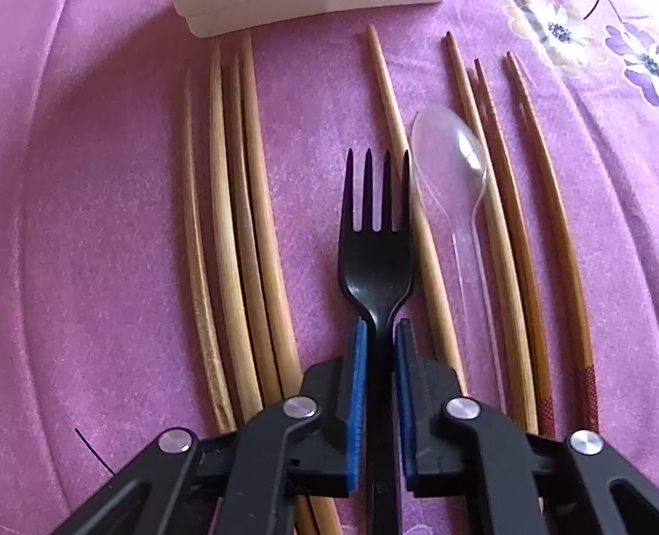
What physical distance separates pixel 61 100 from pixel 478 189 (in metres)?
0.201

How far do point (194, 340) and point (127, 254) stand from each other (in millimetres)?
42

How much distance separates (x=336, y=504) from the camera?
122 mm

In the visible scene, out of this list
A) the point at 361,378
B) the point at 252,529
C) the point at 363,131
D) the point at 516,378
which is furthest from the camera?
the point at 363,131

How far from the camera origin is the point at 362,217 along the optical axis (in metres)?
0.139

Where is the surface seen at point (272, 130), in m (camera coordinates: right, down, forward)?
(-0.023, -0.053, 0.149)

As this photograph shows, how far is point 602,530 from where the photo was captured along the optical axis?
43 millimetres

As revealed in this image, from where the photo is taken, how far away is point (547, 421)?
12.4 cm

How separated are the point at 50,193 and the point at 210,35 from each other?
0.338 feet

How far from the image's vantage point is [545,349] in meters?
0.130

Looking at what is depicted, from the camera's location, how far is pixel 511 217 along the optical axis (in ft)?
0.462

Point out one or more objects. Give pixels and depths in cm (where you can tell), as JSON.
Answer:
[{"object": "clear plastic spoon", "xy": [451, 160]}, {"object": "black plastic fork", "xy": [376, 257], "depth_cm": 13.3}]

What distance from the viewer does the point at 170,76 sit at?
15.5cm

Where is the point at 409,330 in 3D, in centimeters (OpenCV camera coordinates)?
(2.3, 1.9, 11.4)

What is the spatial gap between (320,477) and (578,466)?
4.9cm

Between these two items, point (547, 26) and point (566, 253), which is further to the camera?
point (547, 26)

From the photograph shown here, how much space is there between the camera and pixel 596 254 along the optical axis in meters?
0.138
